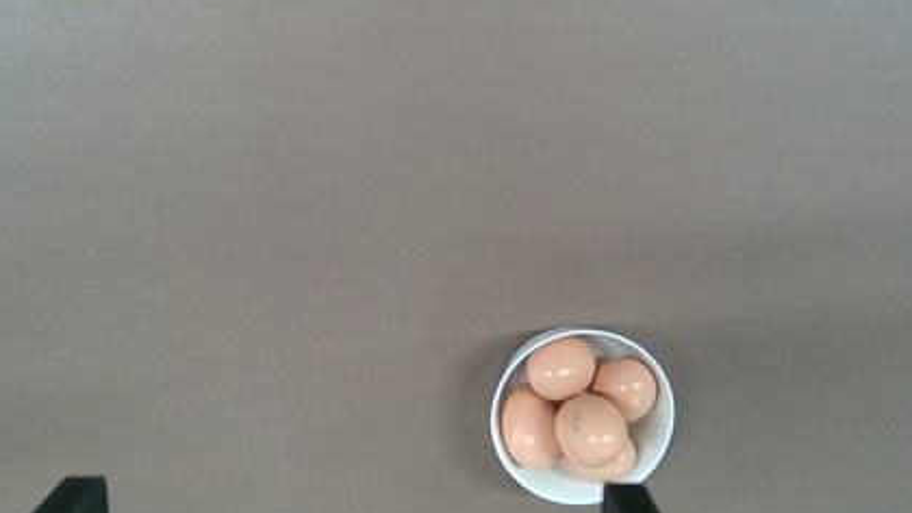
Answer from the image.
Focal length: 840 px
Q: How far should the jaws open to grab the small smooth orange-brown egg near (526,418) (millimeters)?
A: Maybe 35 mm.
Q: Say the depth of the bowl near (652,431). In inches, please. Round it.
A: I'd estimate 21 in.
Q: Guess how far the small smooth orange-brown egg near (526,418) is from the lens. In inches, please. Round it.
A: It's roughly 21 in from the lens.
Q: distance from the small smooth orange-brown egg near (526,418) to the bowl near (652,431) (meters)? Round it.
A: Approximately 0.08 m.
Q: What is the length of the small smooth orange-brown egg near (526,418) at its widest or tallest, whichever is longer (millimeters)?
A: close to 51 mm
